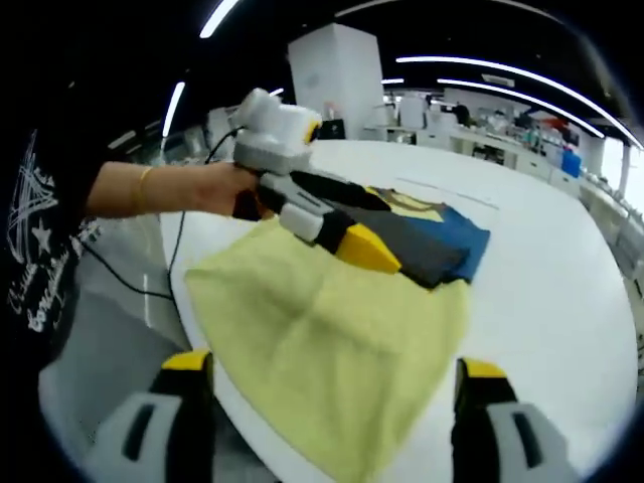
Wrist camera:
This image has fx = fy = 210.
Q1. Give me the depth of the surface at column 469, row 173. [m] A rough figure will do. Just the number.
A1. 0.56

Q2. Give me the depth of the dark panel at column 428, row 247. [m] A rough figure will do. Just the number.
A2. 0.26

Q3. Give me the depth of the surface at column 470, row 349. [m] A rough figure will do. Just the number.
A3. 0.15

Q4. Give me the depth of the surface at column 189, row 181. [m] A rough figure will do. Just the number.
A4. 0.17

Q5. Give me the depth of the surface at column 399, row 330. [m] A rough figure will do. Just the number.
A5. 0.19

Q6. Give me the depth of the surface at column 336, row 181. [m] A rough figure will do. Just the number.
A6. 0.23

